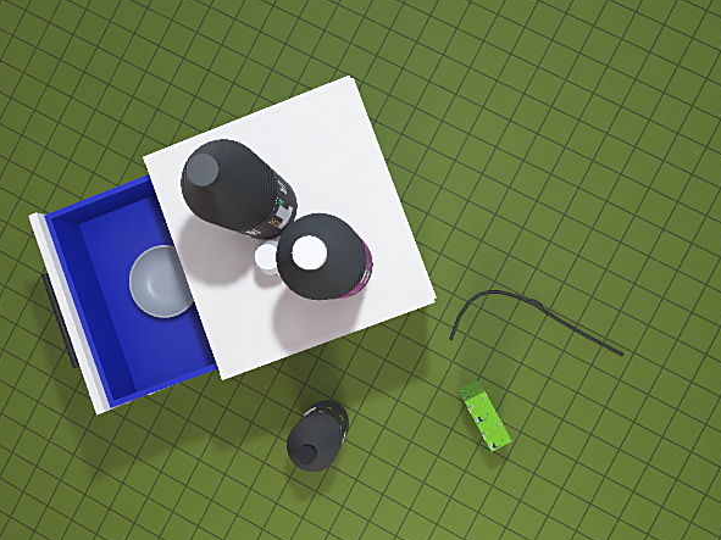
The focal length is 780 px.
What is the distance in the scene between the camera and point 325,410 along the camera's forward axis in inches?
55.62

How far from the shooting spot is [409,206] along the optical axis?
153.8 cm

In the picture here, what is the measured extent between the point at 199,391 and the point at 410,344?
17.05 inches

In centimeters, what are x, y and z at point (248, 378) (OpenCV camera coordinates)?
(-22.4, 21.7, 154.8)

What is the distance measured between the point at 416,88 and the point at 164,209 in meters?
0.693

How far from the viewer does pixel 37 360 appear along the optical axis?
1576 millimetres

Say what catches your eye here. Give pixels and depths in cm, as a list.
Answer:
- bowl [160,283]: 115.2 cm
- bottle [237,190]: 75.5 cm

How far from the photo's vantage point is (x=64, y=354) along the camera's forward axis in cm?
157.3

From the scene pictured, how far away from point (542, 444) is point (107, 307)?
85.4cm

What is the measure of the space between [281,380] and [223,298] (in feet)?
1.820

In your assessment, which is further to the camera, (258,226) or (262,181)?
(258,226)

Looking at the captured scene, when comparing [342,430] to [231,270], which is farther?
[342,430]

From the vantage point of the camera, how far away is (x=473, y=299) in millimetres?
1519

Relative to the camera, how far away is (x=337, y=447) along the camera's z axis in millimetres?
1298

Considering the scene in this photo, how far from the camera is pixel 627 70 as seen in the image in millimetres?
1520

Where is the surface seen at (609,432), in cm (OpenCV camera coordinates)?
(47.2, 30.8, 150.3)

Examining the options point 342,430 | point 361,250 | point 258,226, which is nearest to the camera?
point 361,250

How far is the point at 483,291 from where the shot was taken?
59.83 inches
